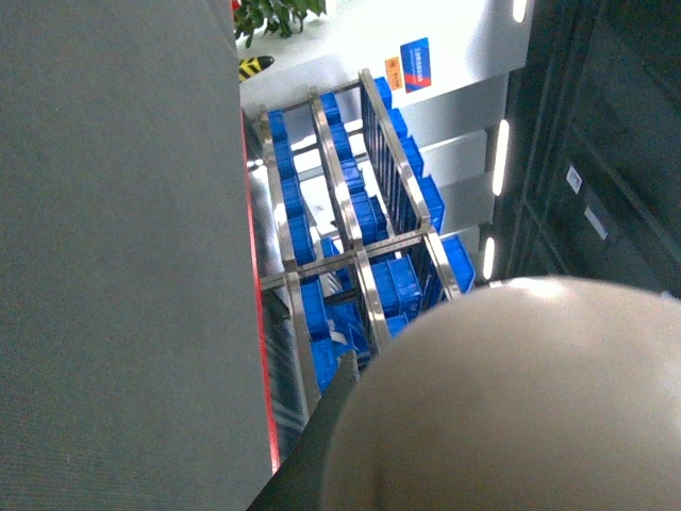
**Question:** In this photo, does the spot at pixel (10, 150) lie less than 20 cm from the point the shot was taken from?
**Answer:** No.

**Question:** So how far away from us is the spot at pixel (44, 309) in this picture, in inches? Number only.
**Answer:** 11.7

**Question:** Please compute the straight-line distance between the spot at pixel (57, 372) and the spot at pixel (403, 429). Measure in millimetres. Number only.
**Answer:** 312

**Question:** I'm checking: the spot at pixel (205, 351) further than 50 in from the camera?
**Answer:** No.

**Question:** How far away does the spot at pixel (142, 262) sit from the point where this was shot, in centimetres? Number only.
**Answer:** 44.3

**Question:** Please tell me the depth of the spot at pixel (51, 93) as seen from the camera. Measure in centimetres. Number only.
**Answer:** 36.8

